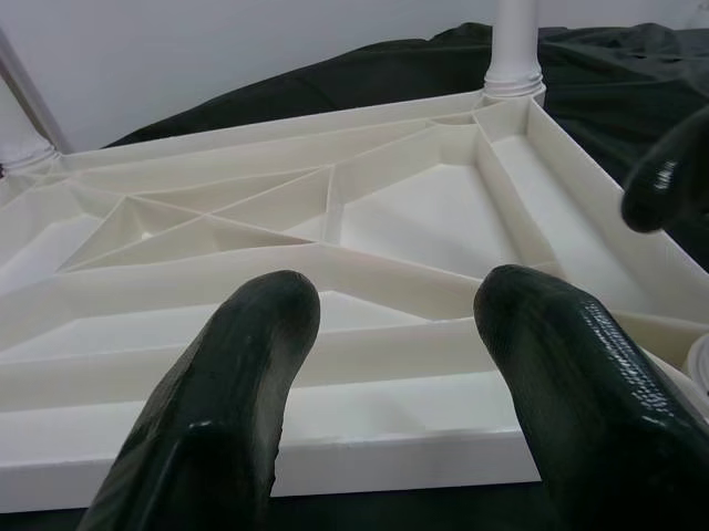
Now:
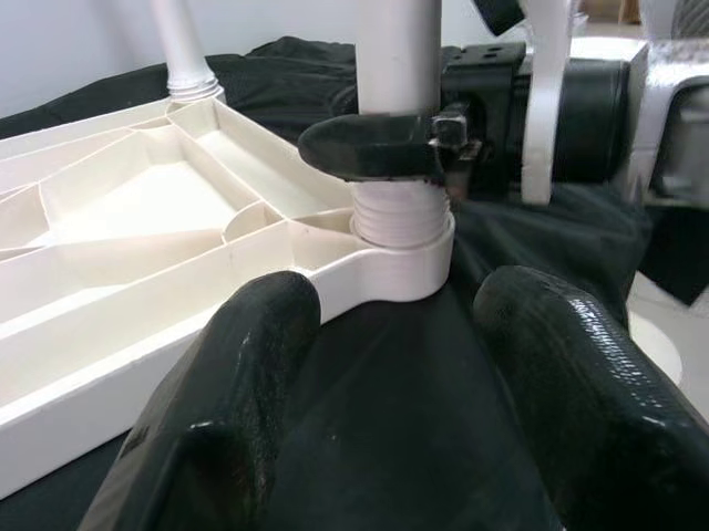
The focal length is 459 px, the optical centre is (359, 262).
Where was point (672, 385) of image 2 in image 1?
on the gripper
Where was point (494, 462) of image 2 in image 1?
out of view
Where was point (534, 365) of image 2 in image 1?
on the gripper
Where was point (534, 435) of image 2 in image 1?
on the gripper
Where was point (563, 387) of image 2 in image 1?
on the gripper
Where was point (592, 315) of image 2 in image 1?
on the gripper
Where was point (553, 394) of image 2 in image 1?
on the gripper
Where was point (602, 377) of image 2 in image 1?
on the gripper
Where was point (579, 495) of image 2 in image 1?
on the gripper
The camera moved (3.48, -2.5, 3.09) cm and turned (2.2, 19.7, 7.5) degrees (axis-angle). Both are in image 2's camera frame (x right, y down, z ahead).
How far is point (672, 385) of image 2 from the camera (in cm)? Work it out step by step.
In image 1: it moves with the camera, so can't triangulate
Depth ≈ 6.1 cm
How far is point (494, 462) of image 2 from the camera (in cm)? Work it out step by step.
In image 1: out of view, so can't triangulate
Depth ≈ 16.1 cm
